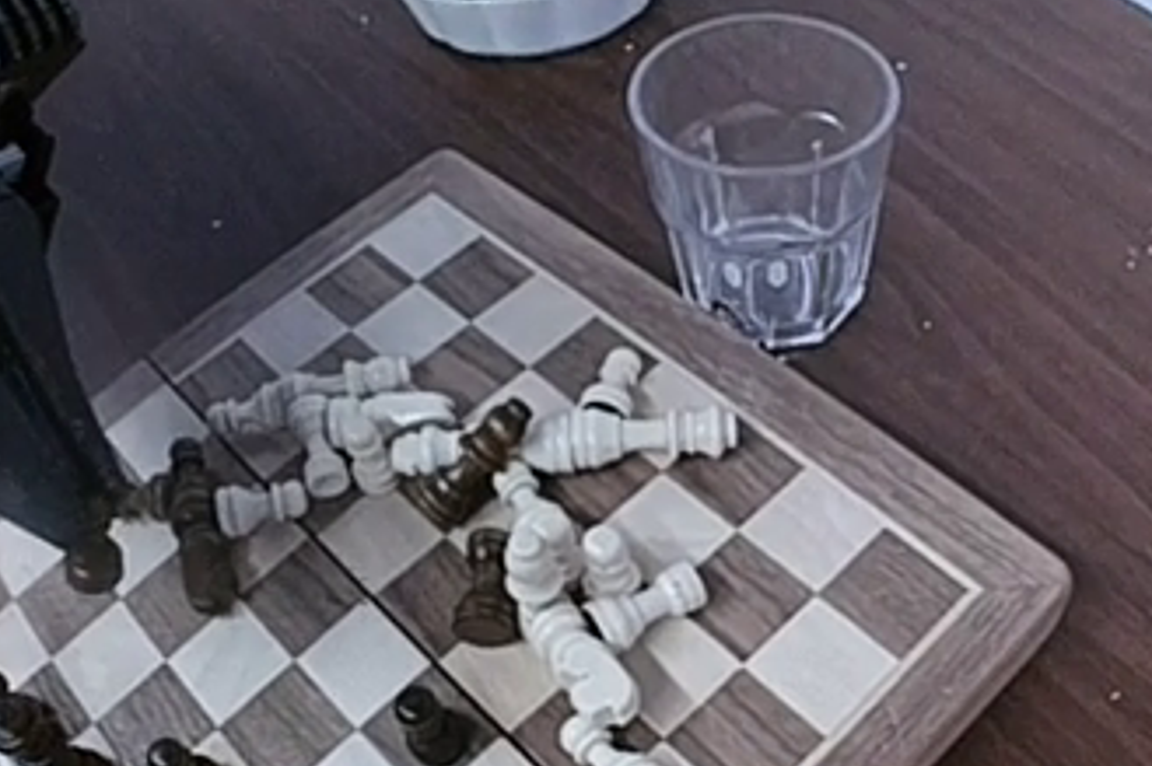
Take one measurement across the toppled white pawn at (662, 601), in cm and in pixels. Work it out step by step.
Real span ≈ 3.1 cm
Edge pixels: (597, 627), (702, 586)
Apparent span = √((702 − 597)² + (627 − 586)²) = 113 px
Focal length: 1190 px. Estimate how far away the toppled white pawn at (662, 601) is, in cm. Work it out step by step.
Distance from the camera = focal length × real span ÷ apparent span = 1190 × 3.1 ÷ 113 = 32.6 cm
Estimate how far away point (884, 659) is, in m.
0.311
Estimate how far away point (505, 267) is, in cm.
40.9
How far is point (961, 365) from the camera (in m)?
0.391
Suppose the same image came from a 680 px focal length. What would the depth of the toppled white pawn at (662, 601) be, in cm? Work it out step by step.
Distance from the camera = focal length × real span ÷ apparent span = 680 × 3.1 ÷ 113 = 18.7 cm
